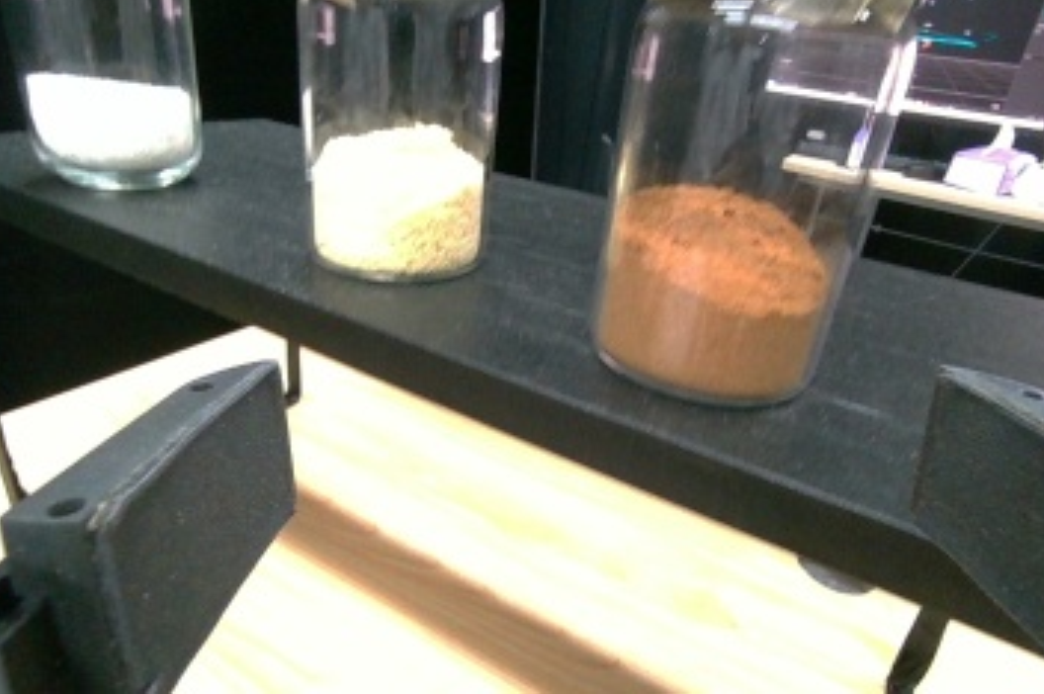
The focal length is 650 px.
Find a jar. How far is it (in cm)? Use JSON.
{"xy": [401, 40], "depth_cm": 16.7}
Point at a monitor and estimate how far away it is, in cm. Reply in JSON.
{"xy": [1003, 31], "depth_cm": 139.2}
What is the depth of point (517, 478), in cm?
46.3
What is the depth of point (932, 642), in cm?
30.9
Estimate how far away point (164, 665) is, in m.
0.063
